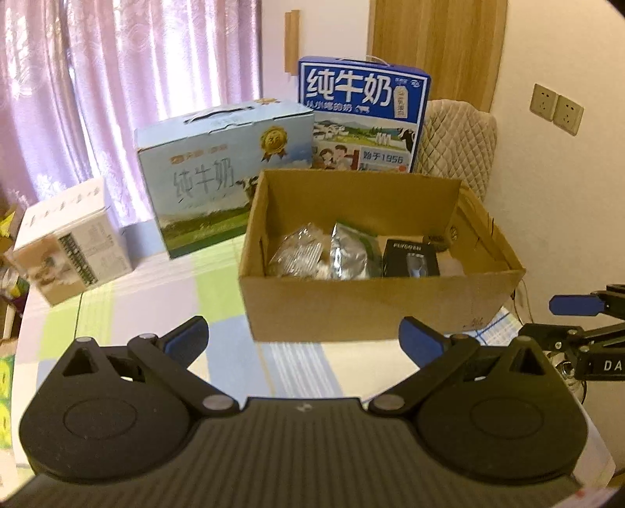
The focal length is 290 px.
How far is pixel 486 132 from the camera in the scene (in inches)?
26.75

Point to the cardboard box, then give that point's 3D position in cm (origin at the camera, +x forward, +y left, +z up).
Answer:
[352, 309], at (29.9, -5.0, -6.3)

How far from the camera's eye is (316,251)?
41.8 cm

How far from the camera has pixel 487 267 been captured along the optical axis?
0.359 metres

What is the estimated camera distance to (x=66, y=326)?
334mm

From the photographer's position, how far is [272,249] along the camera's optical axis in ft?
1.555

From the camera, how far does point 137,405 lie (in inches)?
2.04

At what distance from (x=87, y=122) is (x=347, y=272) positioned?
1247 mm

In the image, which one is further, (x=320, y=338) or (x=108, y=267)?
(x=108, y=267)

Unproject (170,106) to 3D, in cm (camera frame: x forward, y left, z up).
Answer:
(109.2, 59.7, 63.8)

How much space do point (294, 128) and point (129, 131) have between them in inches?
41.46

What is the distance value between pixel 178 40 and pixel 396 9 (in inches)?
36.77

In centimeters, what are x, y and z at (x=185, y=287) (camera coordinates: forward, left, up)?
(41.1, 17.9, -5.9)

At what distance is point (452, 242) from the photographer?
466mm

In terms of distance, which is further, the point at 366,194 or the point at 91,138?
the point at 91,138

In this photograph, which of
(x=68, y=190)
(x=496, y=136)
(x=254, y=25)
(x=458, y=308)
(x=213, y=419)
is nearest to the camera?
(x=213, y=419)

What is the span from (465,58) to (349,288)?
712mm

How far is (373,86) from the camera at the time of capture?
1.375 feet
